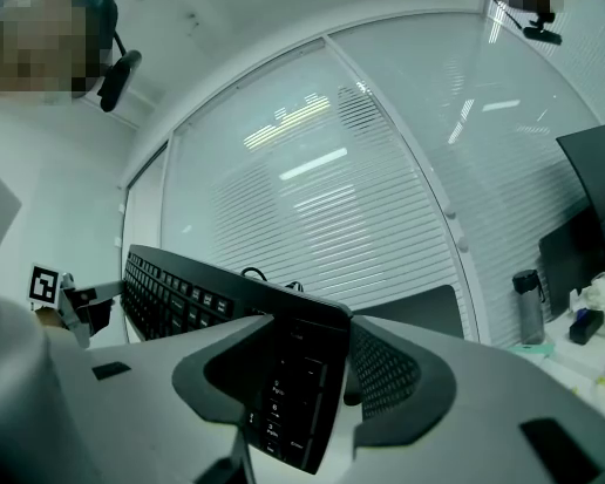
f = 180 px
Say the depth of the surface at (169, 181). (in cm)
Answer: 92.1 cm
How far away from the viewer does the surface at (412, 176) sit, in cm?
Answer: 42.7 cm
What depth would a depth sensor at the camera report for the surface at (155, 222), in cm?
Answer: 100.5 cm
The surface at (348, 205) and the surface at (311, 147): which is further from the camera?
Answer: The surface at (311, 147)
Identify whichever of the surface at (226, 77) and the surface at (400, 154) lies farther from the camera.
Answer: The surface at (226, 77)
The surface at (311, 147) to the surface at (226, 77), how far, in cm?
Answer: 91.5 cm
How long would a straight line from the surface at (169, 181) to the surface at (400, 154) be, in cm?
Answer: 121.2 cm
